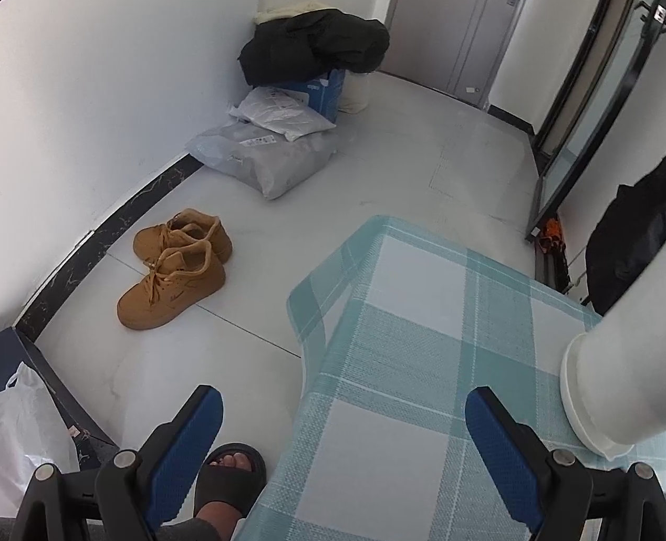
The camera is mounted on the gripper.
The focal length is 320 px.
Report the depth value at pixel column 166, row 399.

52.7 centimetres

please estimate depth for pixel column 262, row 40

77.4 centimetres

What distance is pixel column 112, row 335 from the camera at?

58.4 centimetres

